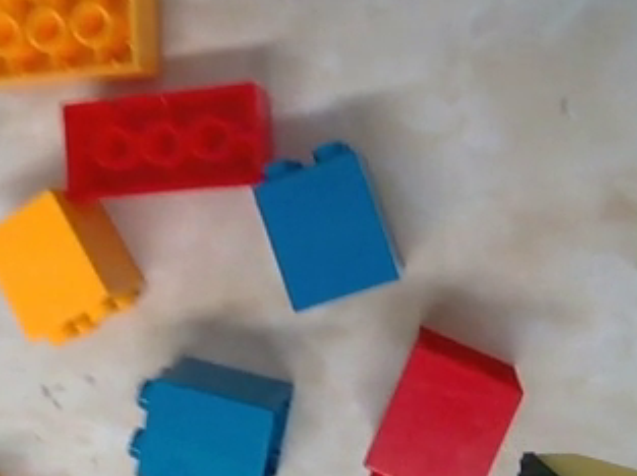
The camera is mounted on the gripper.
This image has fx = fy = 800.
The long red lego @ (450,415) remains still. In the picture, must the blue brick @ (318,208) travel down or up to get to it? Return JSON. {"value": "down"}
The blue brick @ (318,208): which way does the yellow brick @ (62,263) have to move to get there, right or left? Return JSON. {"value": "right"}
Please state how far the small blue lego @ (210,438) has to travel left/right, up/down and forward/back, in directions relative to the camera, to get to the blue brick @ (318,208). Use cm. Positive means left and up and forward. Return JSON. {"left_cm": -3.1, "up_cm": 6.8, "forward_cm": -0.7}
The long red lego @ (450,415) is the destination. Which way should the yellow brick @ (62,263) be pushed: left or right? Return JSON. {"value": "right"}
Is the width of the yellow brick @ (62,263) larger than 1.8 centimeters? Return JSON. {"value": true}
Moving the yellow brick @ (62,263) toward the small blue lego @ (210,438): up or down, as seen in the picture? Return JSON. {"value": "down"}
